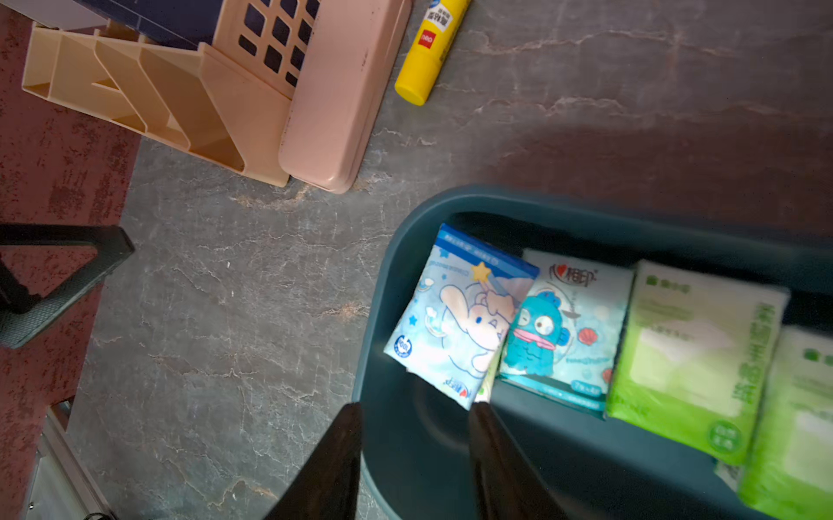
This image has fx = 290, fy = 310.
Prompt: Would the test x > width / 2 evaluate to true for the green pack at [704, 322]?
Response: yes

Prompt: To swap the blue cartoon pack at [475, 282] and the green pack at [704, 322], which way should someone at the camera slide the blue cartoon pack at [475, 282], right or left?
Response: right

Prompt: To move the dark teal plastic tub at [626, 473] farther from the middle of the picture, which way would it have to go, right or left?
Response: right

